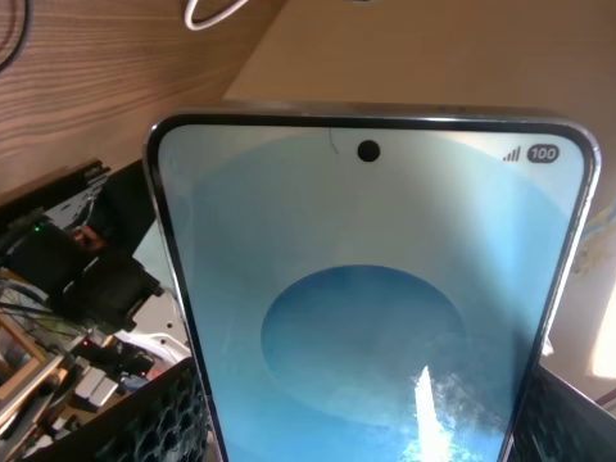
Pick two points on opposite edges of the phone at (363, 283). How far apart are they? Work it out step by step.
True size: about 6.8 cm
Edges: (176, 283), (562, 283)
Size in pixels = 562 - 176 = 386 px
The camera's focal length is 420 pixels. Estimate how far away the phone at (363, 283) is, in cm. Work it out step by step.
Depth = focal length * true size / size in pixels = 420 * 6.8 / 386 = 7.4 cm
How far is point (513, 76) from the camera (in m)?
0.811
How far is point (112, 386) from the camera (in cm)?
164.7
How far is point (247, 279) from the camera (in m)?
0.074
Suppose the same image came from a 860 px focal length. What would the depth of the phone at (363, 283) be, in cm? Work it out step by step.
Depth = focal length * true size / size in pixels = 860 * 6.8 / 386 = 15.2 cm
